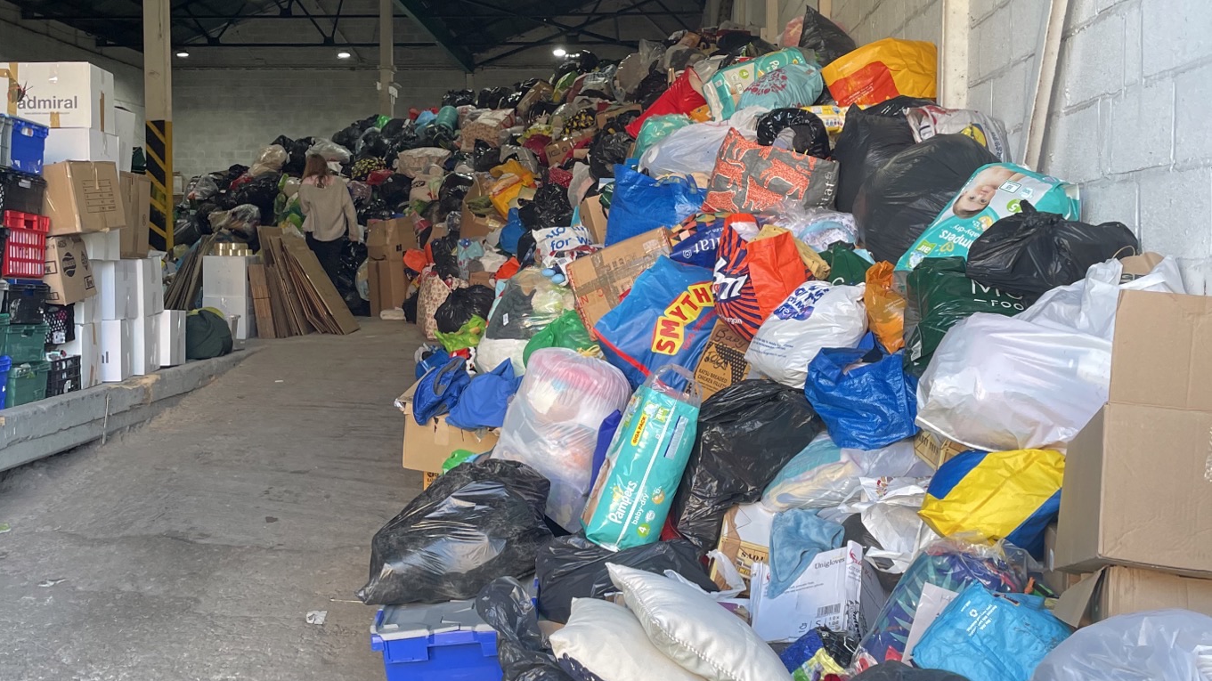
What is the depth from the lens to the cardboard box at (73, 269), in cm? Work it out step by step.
Opposite edges: (70, 235), (70, 304)
True size across the view ≈ 33.6 cm
Apparent size = 304 - 235 = 69 px
Focal length ≈ 1150 px
Distance = focal length * true size / apparent size = 1150 * 33.6 / 69 = 560.0 cm
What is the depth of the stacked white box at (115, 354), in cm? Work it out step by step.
Opposite edges: (115, 319), (116, 382)
True size across the view ≈ 33.8 cm
Apparent size = sqrt((116 - 115)^2 + (382 - 319)^2) = 63 px
Distance = focal length * true size / apparent size = 1150 * 33.8 / 63 = 617.0 cm
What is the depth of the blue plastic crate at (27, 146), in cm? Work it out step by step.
Opposite edges: (30, 121), (30, 173)
True size across the view ≈ 23.8 cm
Apparent size = 173 - 121 = 52 px
Distance = focal length * true size / apparent size = 1150 * 23.8 / 52 = 526.3 cm
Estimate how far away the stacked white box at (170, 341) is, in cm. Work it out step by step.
Opposite edges: (171, 309), (171, 366)
True size across the view ≈ 34.1 cm
Apparent size = 366 - 309 = 57 px
Distance = focal length * true size / apparent size = 1150 * 34.1 / 57 = 688.0 cm
